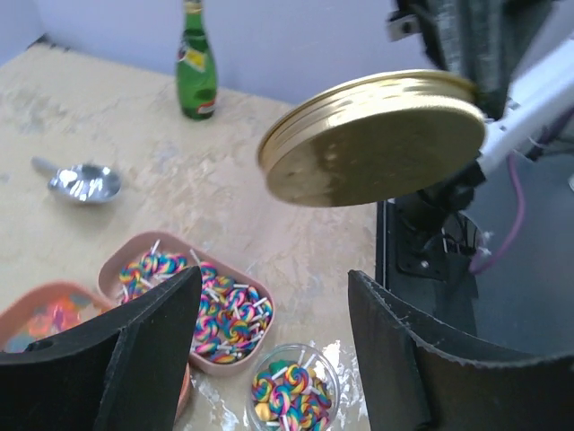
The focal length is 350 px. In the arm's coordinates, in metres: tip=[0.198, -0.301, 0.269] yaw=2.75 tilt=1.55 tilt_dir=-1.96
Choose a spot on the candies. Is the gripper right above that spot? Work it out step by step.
Candies: pixel (220, 305)
Spot straight below the gripper: (253, 406)
Offset right in the image: about -0.043 m
Offset up in the image: about 0.102 m
Image right, in the arm's axes = (cos(yaw), sin(yaw)) = (cos(2.75), sin(2.75)) = (-0.924, 0.382)
Image up, in the arm's axes = (-sin(yaw), cos(yaw)) = (-0.382, -0.924)
Move = offset right * image right + offset up * image up = -0.043 * (-0.924, 0.382) + 0.102 * (-0.382, -0.924) = (0.001, -0.111) m
New position = tip + move = (0.198, -0.301) + (0.001, -0.111) = (0.199, -0.412) m
Length of the move = sqrt(0.001^2 + (-0.111)^2) = 0.111 m
Lined up (within 0.02 m)? 0.111 >= 0.02, so no
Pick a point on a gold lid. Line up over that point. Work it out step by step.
Gold lid: pixel (377, 139)
Spot straight below the gripper: (253, 406)
Offset right in the image: about 0.026 m
Offset up in the image: about 0.012 m
Image right, in the arm's axes = (cos(yaw), sin(yaw)) = (cos(2.75), sin(2.75)) = (-0.924, 0.382)
Image up, in the arm's axes = (-sin(yaw), cos(yaw)) = (-0.382, -0.924)
Move = offset right * image right + offset up * image up = 0.026 * (-0.924, 0.382) + 0.012 * (-0.382, -0.924) = (-0.029, -0.001) m
New position = tip + move = (0.198, -0.301) + (-0.029, -0.001) = (0.169, -0.302) m
Length of the move = sqrt((-0.029)^2 + (-0.001)^2) = 0.029 m
Lined up to begin with (within 0.02 m)? 0.029 >= 0.02, so no
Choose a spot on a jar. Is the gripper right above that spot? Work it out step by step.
Jar: pixel (334, 382)
Spot straight below the gripper: (253, 406)
Offset right in the image: about 0.076 m
Offset up in the image: about 0.022 m
Image right, in the arm's axes = (cos(yaw), sin(yaw)) = (cos(2.75), sin(2.75)) = (-0.924, 0.382)
Image up, in the arm's axes = (-sin(yaw), cos(yaw)) = (-0.382, -0.924)
Move = offset right * image right + offset up * image up = 0.076 * (-0.924, 0.382) + 0.022 * (-0.382, -0.924) = (-0.079, 0.009) m
New position = tip + move = (0.198, -0.301) + (-0.079, 0.009) = (0.119, -0.292) m
Length of the move = sqrt((-0.079)^2 + 0.009^2) = 0.080 m
Lined up (within 0.02 m)? 0.080 >= 0.02, so no
